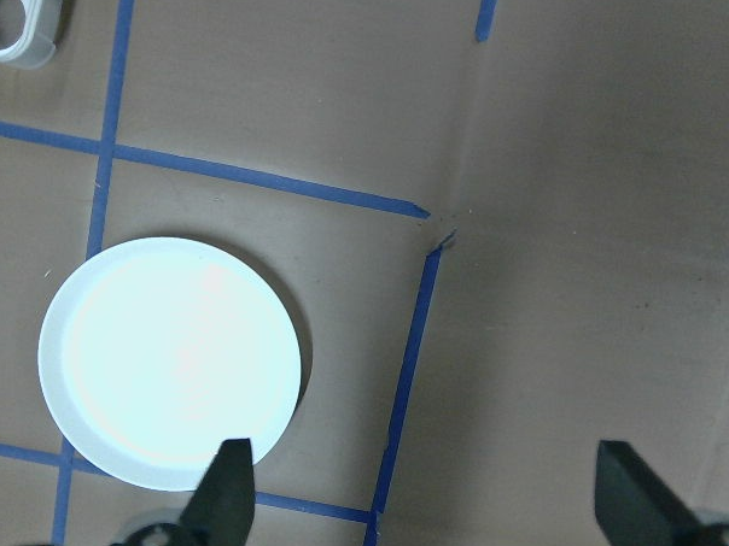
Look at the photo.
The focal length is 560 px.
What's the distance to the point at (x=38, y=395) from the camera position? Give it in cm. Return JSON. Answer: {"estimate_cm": 41}
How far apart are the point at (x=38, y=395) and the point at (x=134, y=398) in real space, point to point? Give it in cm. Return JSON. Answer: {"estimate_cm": 7}
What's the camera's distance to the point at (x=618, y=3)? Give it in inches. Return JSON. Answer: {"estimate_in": 15}
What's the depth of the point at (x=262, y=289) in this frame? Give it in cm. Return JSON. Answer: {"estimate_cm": 39}
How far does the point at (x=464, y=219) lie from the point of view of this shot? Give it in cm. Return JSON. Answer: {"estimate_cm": 39}
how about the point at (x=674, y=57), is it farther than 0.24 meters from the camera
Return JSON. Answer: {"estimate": true}
